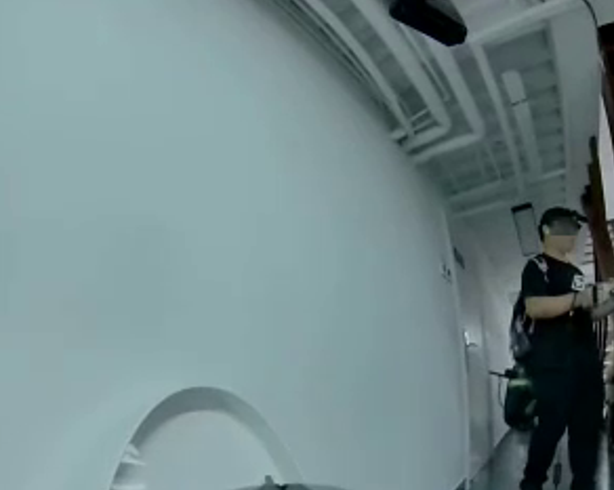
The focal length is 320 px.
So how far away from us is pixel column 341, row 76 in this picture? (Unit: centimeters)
172.0 cm
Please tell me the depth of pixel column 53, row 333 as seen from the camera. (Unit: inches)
14.1 in
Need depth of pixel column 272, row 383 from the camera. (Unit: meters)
0.645 m
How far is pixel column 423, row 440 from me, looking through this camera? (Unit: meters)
1.201 m
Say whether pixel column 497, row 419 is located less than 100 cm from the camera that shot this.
nope
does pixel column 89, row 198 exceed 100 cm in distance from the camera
nope
